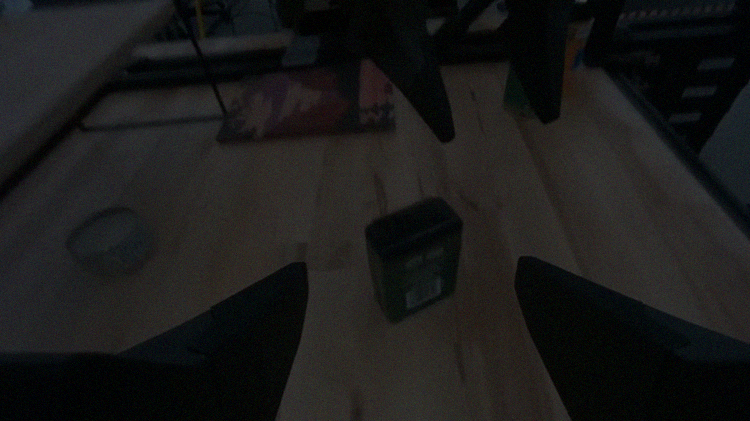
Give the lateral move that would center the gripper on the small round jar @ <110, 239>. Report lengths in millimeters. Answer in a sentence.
For the fingers to line up with the small round jar @ <110, 239>, the hand should shift 234 mm to the left.
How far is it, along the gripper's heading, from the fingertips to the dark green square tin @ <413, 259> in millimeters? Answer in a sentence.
Along the tool axis, the dark green square tin @ <413, 259> sits beyond the tool tip by 113 mm.
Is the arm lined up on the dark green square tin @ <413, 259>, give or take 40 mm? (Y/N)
N
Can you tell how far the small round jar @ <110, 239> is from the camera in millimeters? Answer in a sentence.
The camera is separated from the small round jar @ <110, 239> by 314 mm.
